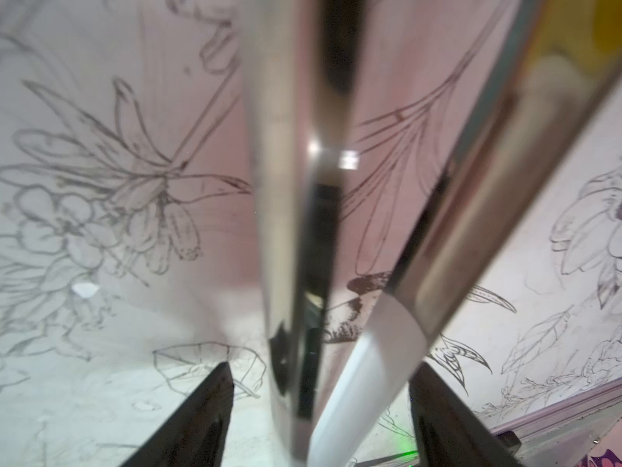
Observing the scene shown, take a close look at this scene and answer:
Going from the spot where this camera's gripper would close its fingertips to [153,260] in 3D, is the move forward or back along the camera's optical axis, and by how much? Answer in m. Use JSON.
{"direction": "back", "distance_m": 0.017}

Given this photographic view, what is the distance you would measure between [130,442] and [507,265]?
0.595 feet

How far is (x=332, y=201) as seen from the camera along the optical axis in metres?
0.083

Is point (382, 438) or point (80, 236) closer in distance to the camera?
point (80, 236)

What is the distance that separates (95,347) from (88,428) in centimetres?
4.1

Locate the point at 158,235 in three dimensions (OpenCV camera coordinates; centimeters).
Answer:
(-4.3, 0.0, 7.6)

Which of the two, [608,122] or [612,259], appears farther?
[612,259]

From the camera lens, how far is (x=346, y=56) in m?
0.064

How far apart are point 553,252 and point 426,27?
4.86 inches

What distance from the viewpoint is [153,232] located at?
0.075 m

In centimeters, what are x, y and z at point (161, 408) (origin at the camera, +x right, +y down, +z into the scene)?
(-6.0, 6.5, 10.9)

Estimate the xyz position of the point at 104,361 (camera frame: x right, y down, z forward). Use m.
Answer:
(-0.069, 0.040, 0.091)

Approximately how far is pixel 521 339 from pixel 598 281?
5.5 centimetres

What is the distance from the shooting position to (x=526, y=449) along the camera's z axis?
0.854 ft

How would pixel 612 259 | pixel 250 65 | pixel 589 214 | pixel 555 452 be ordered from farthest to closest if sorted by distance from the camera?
1. pixel 555 452
2. pixel 612 259
3. pixel 589 214
4. pixel 250 65

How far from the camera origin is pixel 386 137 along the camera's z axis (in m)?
0.077

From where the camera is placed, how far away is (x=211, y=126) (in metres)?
0.066

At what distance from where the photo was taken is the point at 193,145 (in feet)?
0.219

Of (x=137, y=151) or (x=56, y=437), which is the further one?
(x=56, y=437)

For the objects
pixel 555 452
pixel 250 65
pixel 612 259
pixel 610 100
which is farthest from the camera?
pixel 555 452

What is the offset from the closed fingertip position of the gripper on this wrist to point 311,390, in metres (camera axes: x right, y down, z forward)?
(-0.005, 0.021, 0.031)

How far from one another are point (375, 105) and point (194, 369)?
10.8 cm

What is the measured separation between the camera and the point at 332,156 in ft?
0.248

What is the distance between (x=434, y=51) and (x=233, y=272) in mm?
84

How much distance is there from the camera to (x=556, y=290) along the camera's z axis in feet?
0.467

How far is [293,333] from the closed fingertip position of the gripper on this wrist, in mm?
20

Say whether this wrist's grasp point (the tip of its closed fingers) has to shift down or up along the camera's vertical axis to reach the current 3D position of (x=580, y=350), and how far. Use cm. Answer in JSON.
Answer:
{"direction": "down", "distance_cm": 3.4}
